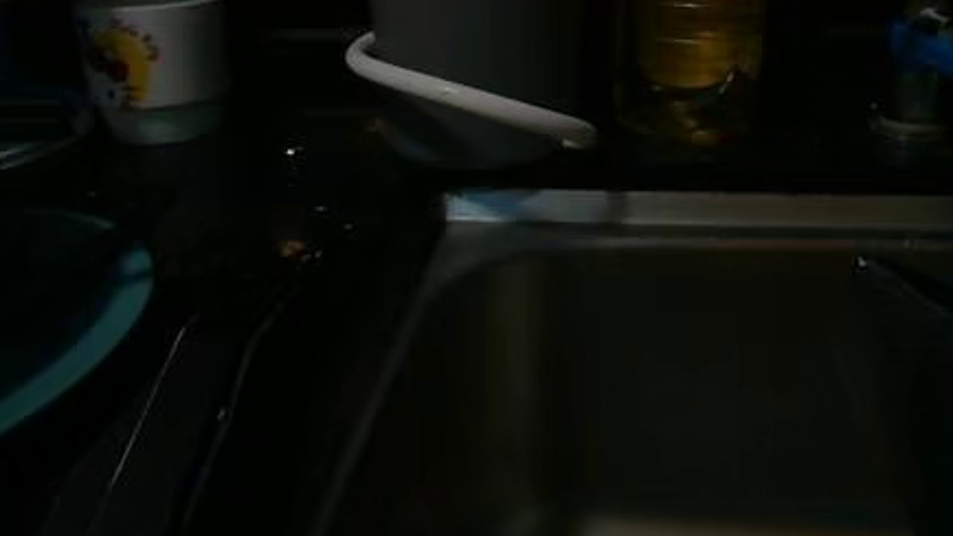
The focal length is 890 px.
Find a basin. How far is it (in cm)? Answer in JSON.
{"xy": [615, 486], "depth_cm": 47.0}
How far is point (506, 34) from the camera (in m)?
0.43
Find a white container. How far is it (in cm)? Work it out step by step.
Location: (152, 42)
Endpoints: (87, 71), (225, 63)
Span in pixels = √((225 - 87)² + (71 - 63)²) = 138 px
Actual span ≈ 7.4 cm
Distance from the camera = focal length · actual span / span in pixels = 890 · 7.4 / 138 = 47.7 cm
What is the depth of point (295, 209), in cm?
41.3
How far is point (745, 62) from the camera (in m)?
0.48
